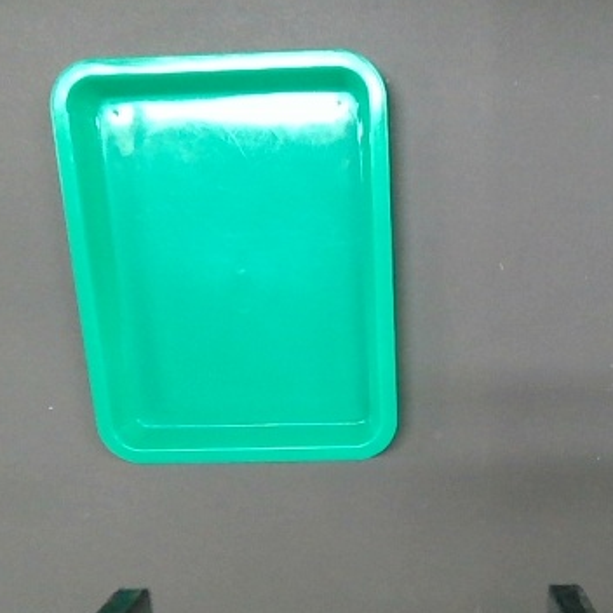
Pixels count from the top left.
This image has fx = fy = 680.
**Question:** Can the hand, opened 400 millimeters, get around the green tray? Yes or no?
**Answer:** yes

